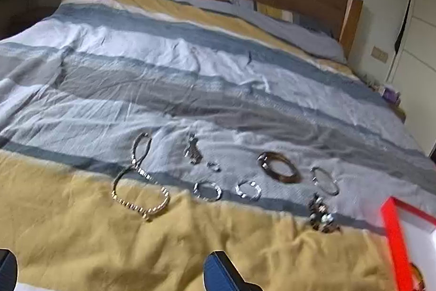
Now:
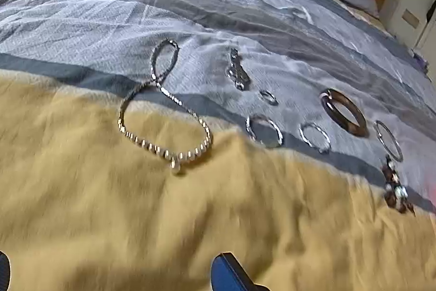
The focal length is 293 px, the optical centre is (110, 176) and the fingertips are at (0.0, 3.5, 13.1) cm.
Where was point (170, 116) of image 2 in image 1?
[143, 187]
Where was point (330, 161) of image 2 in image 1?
[258, 205]
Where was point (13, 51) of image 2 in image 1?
[42, 145]
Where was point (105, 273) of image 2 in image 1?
[108, 271]
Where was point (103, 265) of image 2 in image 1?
[107, 267]
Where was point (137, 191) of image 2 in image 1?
[124, 230]
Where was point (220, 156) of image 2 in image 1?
[173, 209]
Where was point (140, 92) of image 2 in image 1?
[125, 173]
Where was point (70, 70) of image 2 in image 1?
[81, 160]
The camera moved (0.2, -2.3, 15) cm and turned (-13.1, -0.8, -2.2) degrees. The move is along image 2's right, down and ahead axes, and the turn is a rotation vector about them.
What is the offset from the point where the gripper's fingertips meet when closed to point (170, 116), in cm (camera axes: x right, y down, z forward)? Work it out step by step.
Match in image 1: (143, 187)
Lens distortion: too large to triangulate
Depth by eye ≈ 22.8 cm
Right of the camera ≈ 4.8 cm
Down from the camera ≈ -4.8 cm
Offset = (right, down, depth) - fingertips = (4.8, -4.8, 22.8) - (0.0, 3.5, 13.1) = (4.8, -8.3, 9.7) cm
If I closed now, would that point be between the fingertips? no
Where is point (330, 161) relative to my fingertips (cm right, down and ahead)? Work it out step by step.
Match in image 1: (258, 205)
Lens distortion: too large to triangulate
Depth by eye ≈ 22.3 cm
Right of the camera ≈ 21.2 cm
Down from the camera ≈ -1.4 cm
Offset = (right, down, depth) - fingertips = (21.2, -1.4, 22.3) - (0.0, 3.5, 13.1) = (21.2, -4.9, 9.2) cm
If I closed now, would that point be between the fingertips? no
